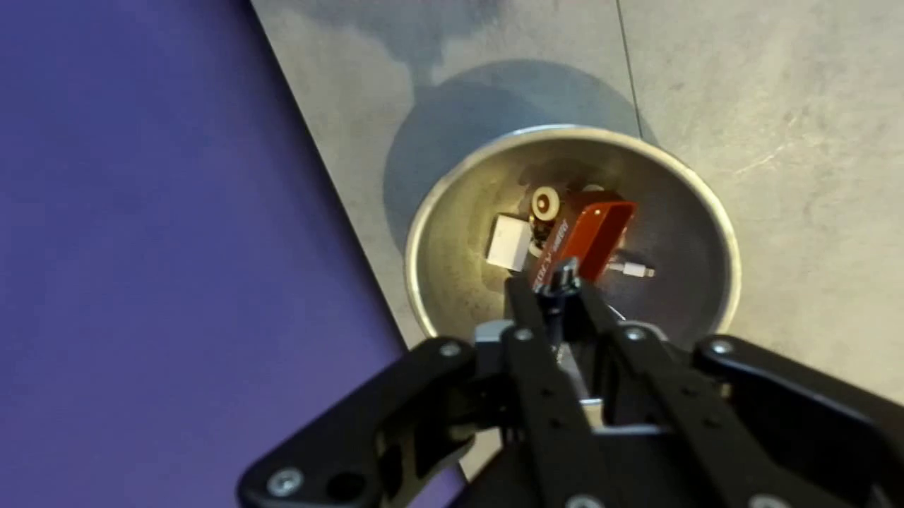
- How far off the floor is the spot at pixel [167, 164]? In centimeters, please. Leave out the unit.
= 9.4
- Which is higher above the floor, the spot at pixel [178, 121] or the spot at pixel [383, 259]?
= spot at pixel [178, 121]
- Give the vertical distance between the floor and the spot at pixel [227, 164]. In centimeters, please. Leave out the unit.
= 6.4
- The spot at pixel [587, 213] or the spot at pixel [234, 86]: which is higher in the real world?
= spot at pixel [587, 213]
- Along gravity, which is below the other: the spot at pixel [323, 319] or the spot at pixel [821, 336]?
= spot at pixel [821, 336]
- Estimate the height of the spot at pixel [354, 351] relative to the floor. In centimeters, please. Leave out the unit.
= 3.9
